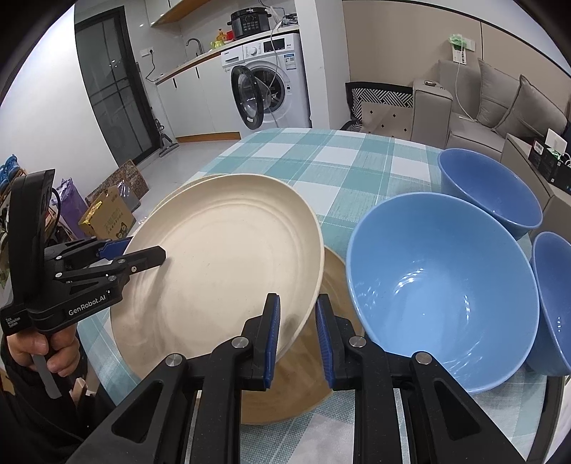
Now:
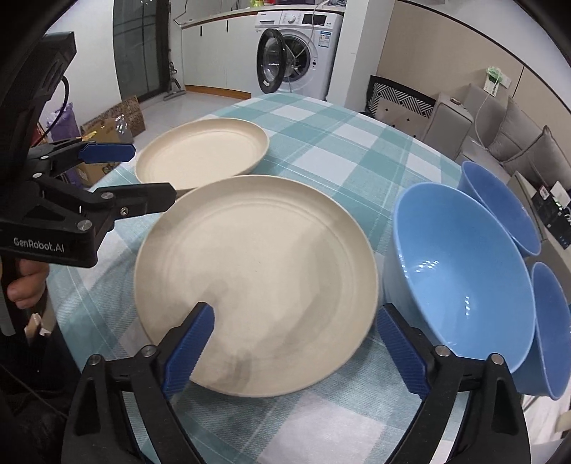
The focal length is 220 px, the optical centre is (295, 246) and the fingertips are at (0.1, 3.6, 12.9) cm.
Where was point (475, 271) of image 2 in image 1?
[468, 268]
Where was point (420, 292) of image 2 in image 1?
[414, 304]
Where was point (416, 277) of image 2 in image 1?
[406, 291]
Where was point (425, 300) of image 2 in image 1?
[419, 311]
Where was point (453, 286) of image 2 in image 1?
[450, 288]
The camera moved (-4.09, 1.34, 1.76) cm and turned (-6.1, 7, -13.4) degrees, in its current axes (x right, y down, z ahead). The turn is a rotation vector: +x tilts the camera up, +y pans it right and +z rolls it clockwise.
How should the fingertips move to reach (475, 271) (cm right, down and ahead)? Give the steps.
In image 1: (468, 268)
Lens distortion: too large to triangulate
Depth by eye ≈ 16.8 cm
Right of the camera ≈ 18.5 cm
Down from the camera ≈ 2.6 cm
From the fingertips = (right, down, depth) − fingertips = (18.5, 2.6, 16.8) − (0.1, 3.6, 12.9) = (18.4, -1.0, 3.9) cm
Would the fingertips close on that exact spot? no
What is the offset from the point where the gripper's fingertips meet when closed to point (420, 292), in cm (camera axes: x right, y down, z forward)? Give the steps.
In image 1: (414, 304)
Lens distortion: too large to triangulate
Depth by eye ≈ 18.2 cm
Right of the camera ≈ 12.0 cm
Down from the camera ≈ 4.4 cm
From the fingertips = (right, down, depth) − fingertips = (12.0, 4.4, 18.2) − (0.1, 3.6, 12.9) = (11.9, 0.8, 5.3) cm
Would the fingertips close on that exact spot? no
